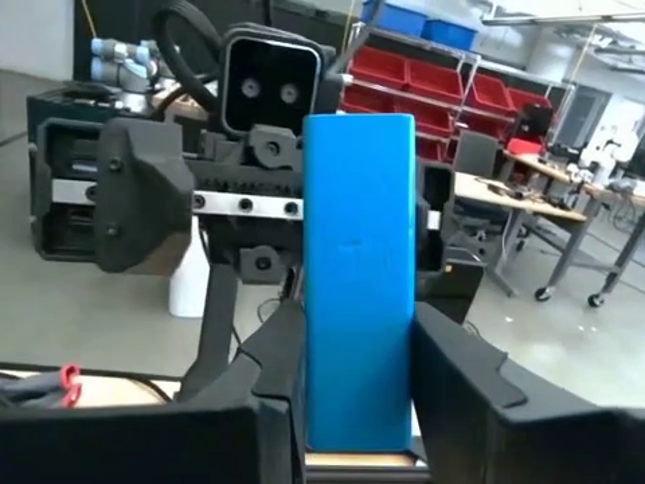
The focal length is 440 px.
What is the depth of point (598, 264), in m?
3.612
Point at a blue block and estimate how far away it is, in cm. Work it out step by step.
Pixel: (356, 269)
Endpoints: (360, 114), (360, 449)
Apparent size = 449 - 114 = 335 px
Physical size: about 7.4 cm
Distance from the camera = focal length * physical size / apparent size = 440 * 7.4 / 335 = 9.7 cm
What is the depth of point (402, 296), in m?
0.096
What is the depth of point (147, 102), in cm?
235.1
